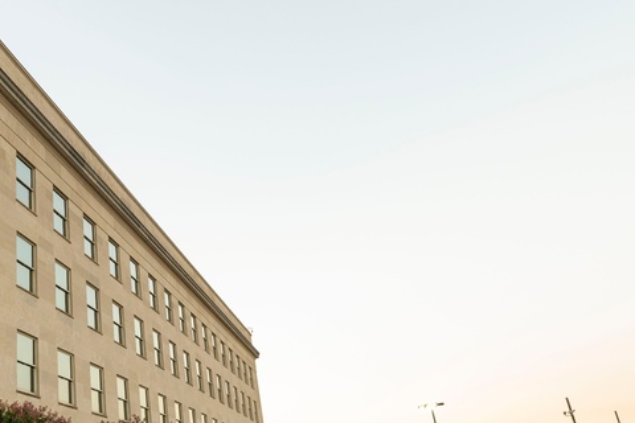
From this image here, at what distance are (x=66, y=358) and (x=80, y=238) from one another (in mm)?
5994

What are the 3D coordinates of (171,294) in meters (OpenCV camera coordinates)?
(-9.18, 5.18, 42.91)

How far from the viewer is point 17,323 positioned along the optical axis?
898 inches

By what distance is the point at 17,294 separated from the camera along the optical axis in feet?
76.2

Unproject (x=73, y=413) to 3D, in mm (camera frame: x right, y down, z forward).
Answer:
(-9202, 7589, 25458)

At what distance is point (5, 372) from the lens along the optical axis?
69.7ft

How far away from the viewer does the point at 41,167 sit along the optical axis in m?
27.8

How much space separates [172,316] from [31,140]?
1774 centimetres

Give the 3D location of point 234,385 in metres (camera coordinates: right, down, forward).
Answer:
(-6.84, 14.17, 56.17)

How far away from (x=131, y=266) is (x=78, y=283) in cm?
798

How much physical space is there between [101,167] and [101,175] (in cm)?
82

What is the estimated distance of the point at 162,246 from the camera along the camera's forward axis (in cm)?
4141

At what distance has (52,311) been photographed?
25424 millimetres

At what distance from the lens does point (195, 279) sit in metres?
48.2

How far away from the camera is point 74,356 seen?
26.7m

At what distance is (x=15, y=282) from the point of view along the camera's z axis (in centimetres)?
2315

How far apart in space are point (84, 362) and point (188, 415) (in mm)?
15097
